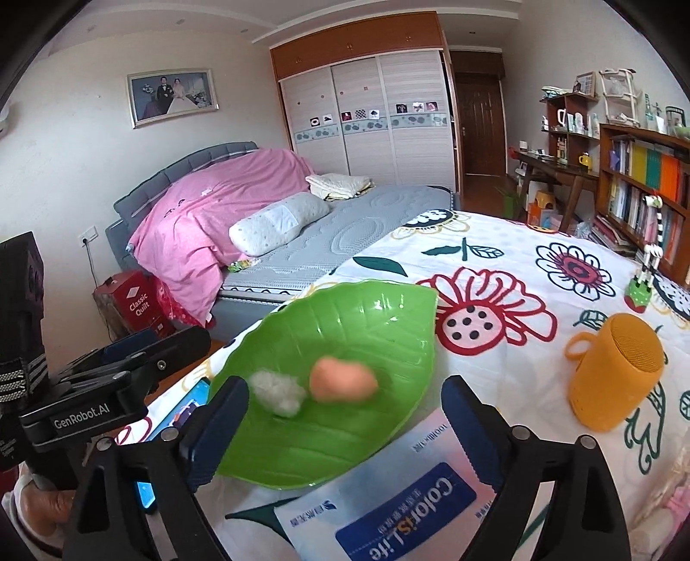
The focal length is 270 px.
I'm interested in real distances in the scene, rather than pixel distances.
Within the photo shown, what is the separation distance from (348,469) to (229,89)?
3.496 m

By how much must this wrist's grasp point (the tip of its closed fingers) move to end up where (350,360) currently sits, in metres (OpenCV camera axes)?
(0.003, 0.019, 0.128)

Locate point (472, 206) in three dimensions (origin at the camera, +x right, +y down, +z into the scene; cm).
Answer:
(148.9, -115.6, 274.2)

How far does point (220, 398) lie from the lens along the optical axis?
3.41 inches

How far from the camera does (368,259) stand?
421mm

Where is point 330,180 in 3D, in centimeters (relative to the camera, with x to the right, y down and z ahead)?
(-14.0, -108.4, 216.2)

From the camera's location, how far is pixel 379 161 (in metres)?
3.157

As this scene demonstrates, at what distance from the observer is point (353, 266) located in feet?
1.357

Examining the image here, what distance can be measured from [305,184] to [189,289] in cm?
135.4

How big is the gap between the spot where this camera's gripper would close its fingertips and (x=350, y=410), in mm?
98

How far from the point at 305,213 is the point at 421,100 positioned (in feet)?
7.987

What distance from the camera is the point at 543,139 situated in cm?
193.2

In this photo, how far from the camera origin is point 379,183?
3348 millimetres

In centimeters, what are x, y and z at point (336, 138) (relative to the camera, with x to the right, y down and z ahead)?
(-14.1, -227.0, 314.0)

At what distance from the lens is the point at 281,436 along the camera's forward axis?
0.651 feet

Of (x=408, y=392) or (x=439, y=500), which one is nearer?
(x=439, y=500)

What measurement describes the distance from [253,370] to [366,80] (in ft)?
12.128

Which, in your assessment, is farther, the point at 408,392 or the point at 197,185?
the point at 197,185

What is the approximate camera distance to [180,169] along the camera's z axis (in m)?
1.712

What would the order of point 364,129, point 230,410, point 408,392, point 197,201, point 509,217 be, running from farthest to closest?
point 364,129
point 509,217
point 197,201
point 408,392
point 230,410

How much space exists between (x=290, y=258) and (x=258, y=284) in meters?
0.219

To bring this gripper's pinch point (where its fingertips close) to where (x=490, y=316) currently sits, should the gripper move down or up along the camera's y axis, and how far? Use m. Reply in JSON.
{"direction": "up", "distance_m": 0.022}

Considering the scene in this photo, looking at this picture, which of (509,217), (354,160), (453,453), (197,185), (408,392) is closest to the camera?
(453,453)

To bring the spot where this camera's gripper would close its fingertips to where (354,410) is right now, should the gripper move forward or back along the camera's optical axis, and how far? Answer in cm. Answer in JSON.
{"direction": "forward", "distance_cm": 8.2}

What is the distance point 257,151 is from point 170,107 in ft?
3.478

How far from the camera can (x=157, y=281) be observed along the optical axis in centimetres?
138.0

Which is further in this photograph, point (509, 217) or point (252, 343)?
point (509, 217)
